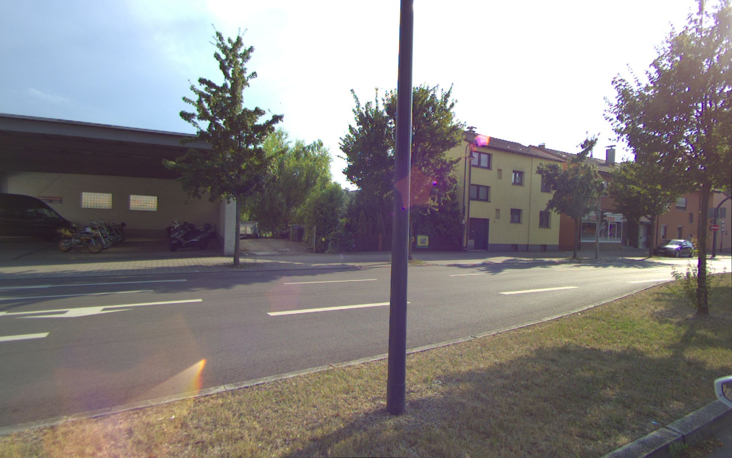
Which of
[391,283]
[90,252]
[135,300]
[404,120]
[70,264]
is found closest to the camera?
[404,120]

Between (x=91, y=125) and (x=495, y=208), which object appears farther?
(x=495, y=208)

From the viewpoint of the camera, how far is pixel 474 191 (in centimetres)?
2614

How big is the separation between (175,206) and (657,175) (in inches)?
1365

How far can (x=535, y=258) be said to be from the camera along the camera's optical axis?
21.5 meters

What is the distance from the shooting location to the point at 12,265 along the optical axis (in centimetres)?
1193

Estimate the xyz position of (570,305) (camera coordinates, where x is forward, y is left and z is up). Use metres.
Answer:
(7.61, -4.08, -1.44)

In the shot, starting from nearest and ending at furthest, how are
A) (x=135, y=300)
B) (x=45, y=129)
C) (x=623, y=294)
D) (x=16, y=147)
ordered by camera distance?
1. (x=135, y=300)
2. (x=623, y=294)
3. (x=45, y=129)
4. (x=16, y=147)

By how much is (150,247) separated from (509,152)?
24000mm

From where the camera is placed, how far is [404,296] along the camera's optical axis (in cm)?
829

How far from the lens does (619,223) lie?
127 feet

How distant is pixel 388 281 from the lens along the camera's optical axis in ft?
35.9

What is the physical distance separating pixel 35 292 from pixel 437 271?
11024 millimetres

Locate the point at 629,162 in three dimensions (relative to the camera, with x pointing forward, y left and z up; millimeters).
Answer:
(7590, -5274, 1349)

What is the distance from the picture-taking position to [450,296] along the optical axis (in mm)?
8458

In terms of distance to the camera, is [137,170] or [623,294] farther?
[137,170]

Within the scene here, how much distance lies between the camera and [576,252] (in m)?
27.3

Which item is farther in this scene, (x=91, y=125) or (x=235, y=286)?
(x=91, y=125)

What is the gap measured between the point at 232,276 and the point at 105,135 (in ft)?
29.5

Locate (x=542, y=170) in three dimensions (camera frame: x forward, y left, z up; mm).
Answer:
(24035, -11145, 3769)

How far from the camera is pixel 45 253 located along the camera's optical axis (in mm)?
14806

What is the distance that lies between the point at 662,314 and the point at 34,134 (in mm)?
23458

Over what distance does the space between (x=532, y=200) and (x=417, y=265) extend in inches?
697
